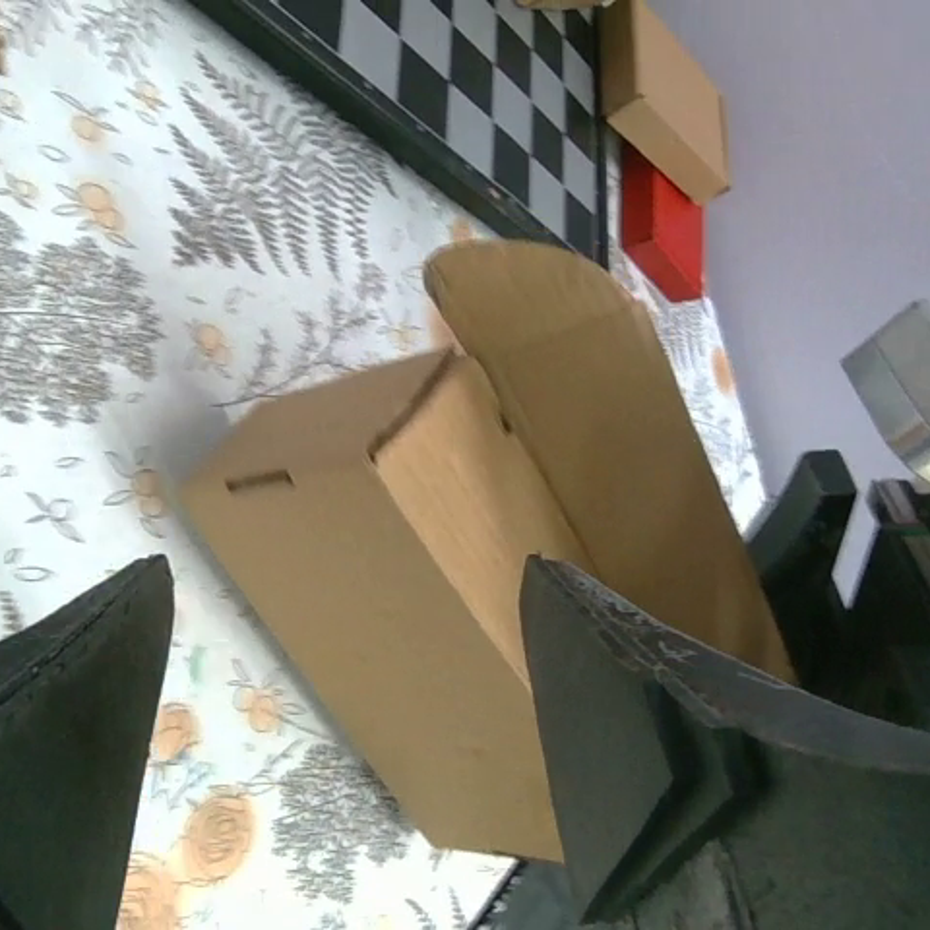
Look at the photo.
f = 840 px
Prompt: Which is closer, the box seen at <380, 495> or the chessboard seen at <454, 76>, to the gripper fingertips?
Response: The box is the nearer one.

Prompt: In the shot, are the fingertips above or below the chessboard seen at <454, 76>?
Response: The fingertips appear below the chessboard seen at <454, 76> in the shot.

